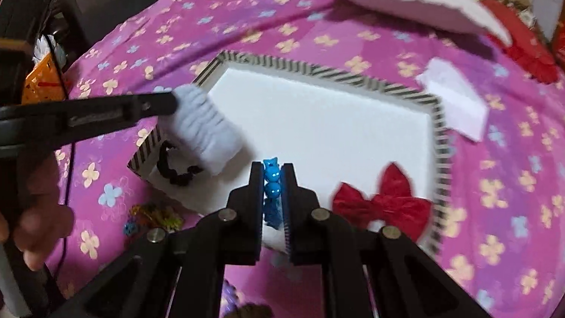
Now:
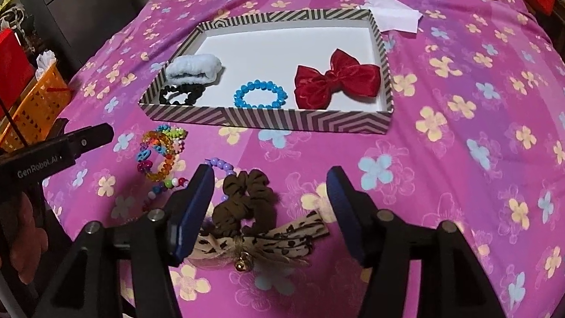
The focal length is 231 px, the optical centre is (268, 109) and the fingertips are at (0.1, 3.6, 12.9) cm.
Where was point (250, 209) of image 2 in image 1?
out of view
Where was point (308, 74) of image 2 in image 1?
[350, 198]
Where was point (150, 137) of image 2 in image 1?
[140, 213]
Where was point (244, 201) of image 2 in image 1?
out of view
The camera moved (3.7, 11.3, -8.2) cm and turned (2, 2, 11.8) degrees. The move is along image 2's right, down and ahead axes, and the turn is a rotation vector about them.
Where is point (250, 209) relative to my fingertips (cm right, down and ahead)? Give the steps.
Match in image 1: out of view, so can't triangulate
Estimated depth ≈ 19.2 cm
Right of the camera ≈ -1.5 cm
Down from the camera ≈ 8.8 cm
Offset = (right, down, depth) − fingertips = (-1.5, 8.8, 19.2) − (0.1, 3.6, 12.9) = (-1.6, 5.2, 6.3) cm
Between the fingers? no
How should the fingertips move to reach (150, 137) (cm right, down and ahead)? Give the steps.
Match in image 1: (140, 213)
Lens distortion: too large to triangulate
Estimated depth ≈ 28.3 cm
Right of the camera ≈ -15.9 cm
Down from the camera ≈ 3.7 cm
Offset = (right, down, depth) − fingertips = (-15.9, 3.7, 28.3) − (0.1, 3.6, 12.9) = (-16.0, 0.1, 15.4) cm
Between the fingers? no
